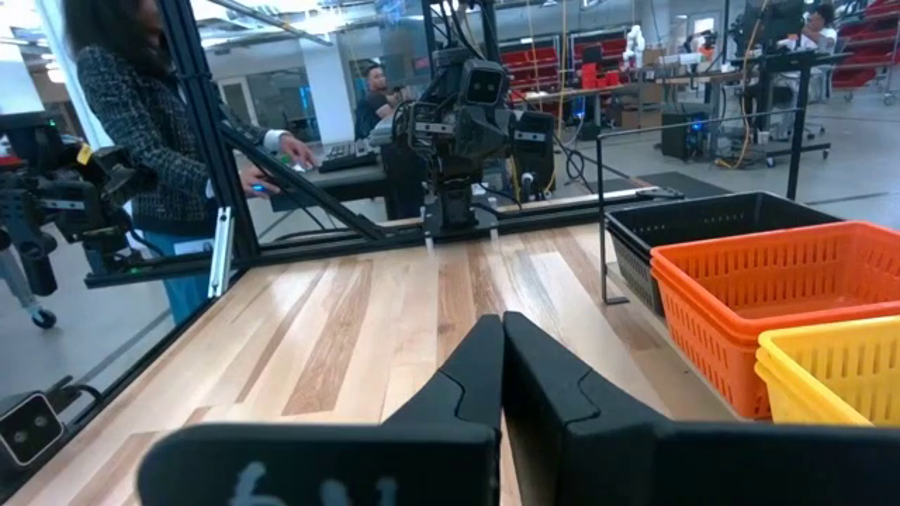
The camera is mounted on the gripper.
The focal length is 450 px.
jaw alignment to the yellow basket near (826, 364):
right: 16.2 cm and down: 6.6 cm
remaining stroke from fingertips to the red-orange basket near (754, 283):
21.2 cm
distance from fingertips to the black basket near (679, 222):
39.6 cm
